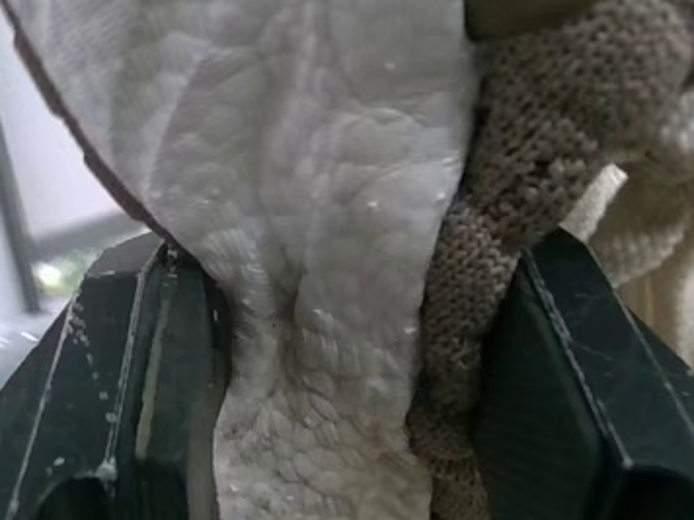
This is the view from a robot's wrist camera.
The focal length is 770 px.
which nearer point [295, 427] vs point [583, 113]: point [583, 113]
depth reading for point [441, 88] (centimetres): 6.2
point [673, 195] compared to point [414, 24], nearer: point [414, 24]
